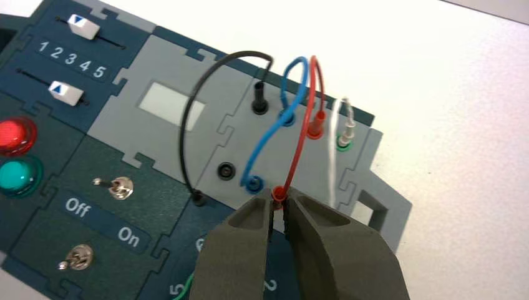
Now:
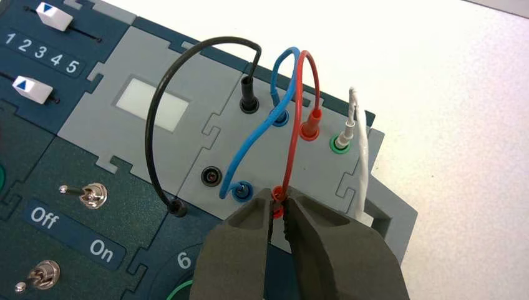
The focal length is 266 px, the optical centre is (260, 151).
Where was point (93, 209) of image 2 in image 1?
[121, 200]
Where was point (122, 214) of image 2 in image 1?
[146, 204]
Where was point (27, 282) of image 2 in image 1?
[67, 262]
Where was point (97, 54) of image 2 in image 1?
[121, 60]
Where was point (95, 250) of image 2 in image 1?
[123, 236]
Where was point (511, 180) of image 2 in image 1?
[503, 177]
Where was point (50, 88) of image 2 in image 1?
[81, 91]
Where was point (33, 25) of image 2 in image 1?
[64, 34]
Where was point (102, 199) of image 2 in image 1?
[128, 191]
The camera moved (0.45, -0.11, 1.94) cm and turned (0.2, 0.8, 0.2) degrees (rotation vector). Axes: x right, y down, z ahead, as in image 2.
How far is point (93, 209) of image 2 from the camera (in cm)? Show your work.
Match in image 1: (121, 200)
Lens distortion: small
With the camera's turn undone = (121, 200) rotated by (-0.2, -0.8, -0.2) degrees = (116, 202)
Parallax in x = 116 - 93 = 23 px
Pixels from centre = 116 - 260 = -144 px
Depth = (focal length * move right - pixels from centre * move ahead) / parallax = (266 * 0.45 - (-144) * 1.94) / 23 = (119.7 - (-279.36)) / 23 = 399.06 / 23 = 17.4 cm
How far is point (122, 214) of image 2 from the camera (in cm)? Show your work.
Match in image 1: (146, 204)
Lens distortion: small
With the camera's turn undone = (146, 204) rotated by (-0.2, -0.8, -0.2) degrees = (142, 206)
Parallax in x = 142 - 122 = 20 px
Pixels from centre = 142 - 260 = -118 px
Depth = (focal length * move right - pixels from centre * move ahead) / parallax = (266 * 0.45 - (-118) * 1.94) / 20 = (119.7 - (-228.92)) / 20 = 348.62 / 20 = 17.4 cm
